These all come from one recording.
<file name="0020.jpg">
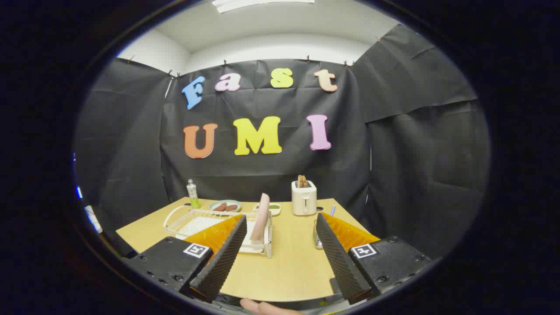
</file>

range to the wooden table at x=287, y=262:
316 mm
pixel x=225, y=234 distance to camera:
96 mm
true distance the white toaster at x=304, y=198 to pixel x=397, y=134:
744 mm
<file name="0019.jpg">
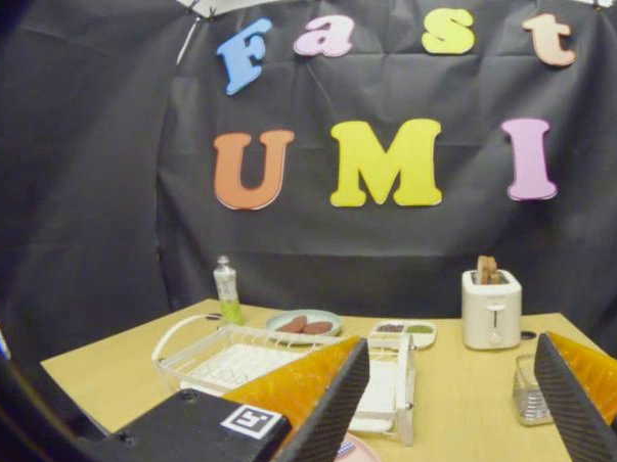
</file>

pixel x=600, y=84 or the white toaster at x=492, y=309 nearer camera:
the white toaster at x=492, y=309
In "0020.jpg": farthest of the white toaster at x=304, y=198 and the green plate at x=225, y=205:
the green plate
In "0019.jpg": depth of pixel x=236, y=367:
601 mm
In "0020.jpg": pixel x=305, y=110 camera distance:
989 mm
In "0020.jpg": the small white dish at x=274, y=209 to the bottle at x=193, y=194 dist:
502 mm
